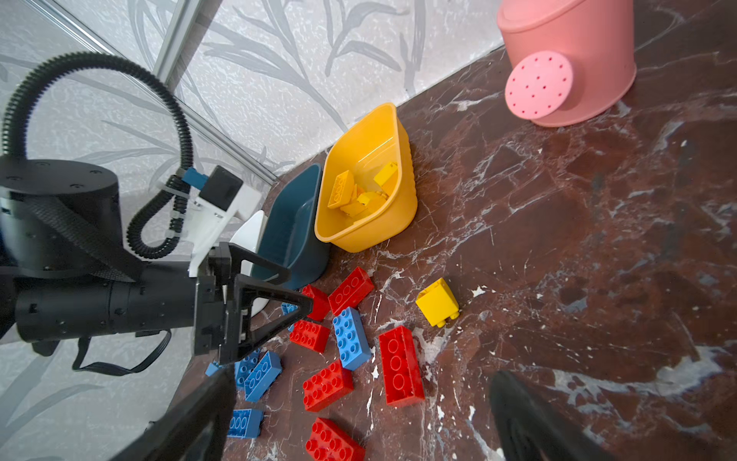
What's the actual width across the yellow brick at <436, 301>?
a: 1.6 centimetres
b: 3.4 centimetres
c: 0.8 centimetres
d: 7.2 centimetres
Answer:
b
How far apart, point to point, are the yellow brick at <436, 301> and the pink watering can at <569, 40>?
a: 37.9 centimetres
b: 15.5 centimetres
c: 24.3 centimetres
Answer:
c
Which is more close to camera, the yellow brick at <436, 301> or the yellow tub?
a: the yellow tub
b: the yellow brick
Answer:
b
